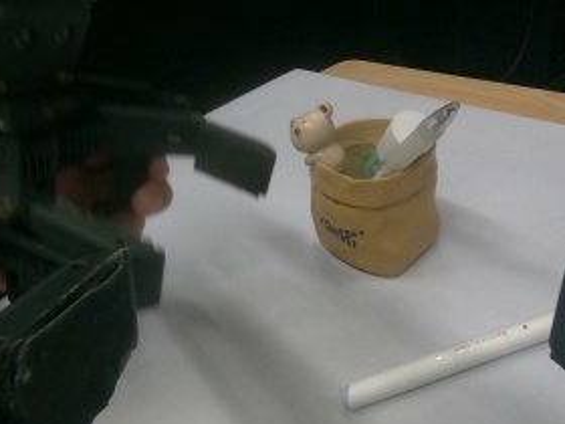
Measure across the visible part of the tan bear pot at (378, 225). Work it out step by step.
Physical span ≈ 7.5 cm
Edges: (311, 197), (434, 197)
Span in the image = 434 − 311 = 123 px
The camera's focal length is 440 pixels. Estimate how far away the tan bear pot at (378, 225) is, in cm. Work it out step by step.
Depth = focal length × physical span / span in the image = 440 × 7.5 / 123 = 26.8 cm
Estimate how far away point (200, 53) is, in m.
0.982
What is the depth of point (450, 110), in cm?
19.1
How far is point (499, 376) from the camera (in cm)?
21.6
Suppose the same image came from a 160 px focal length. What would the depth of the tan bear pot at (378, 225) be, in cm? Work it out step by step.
Depth = focal length × physical span / span in the image = 160 × 7.5 / 123 = 9.8 cm
